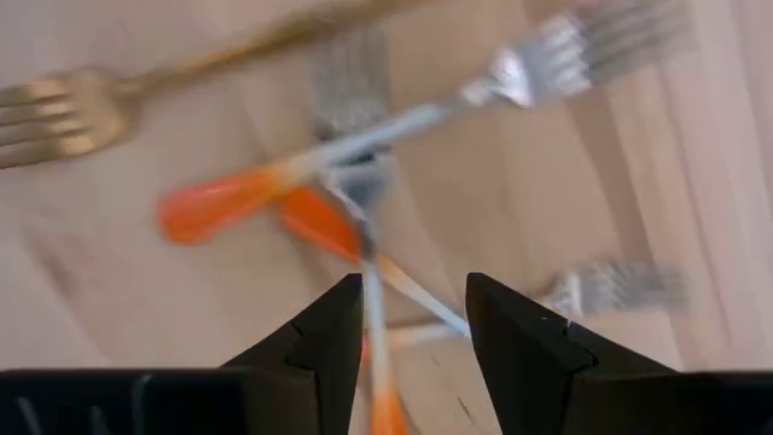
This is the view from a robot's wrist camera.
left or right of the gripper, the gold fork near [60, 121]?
left
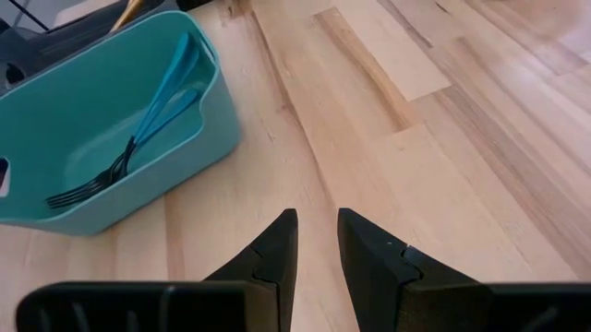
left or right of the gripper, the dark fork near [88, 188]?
left
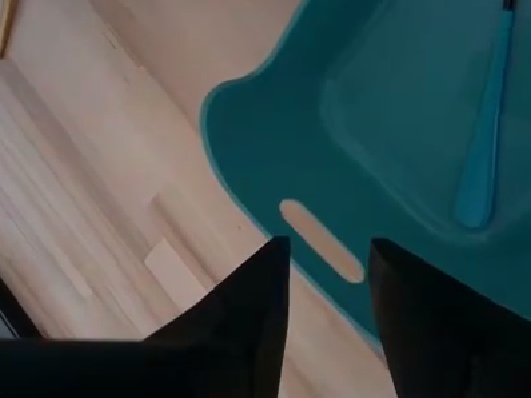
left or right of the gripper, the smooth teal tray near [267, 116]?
left
